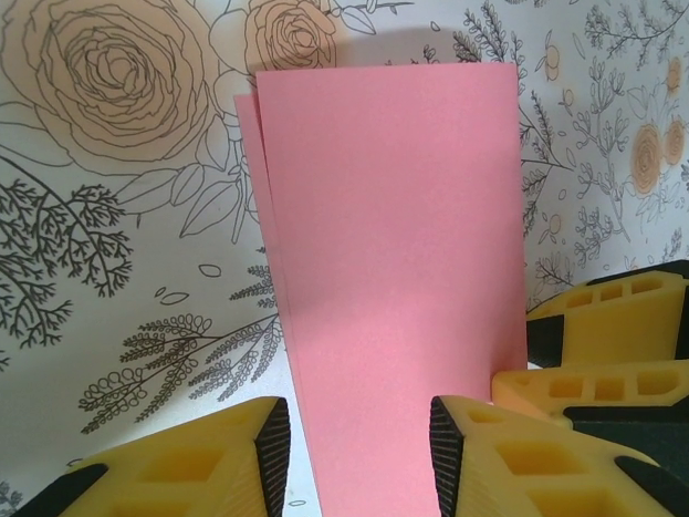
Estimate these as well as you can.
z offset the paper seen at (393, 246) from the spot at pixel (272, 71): 2.4 cm
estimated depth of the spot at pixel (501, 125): 14.8 cm
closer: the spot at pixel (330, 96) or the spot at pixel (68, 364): the spot at pixel (68, 364)
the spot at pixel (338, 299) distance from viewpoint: 12.4 cm
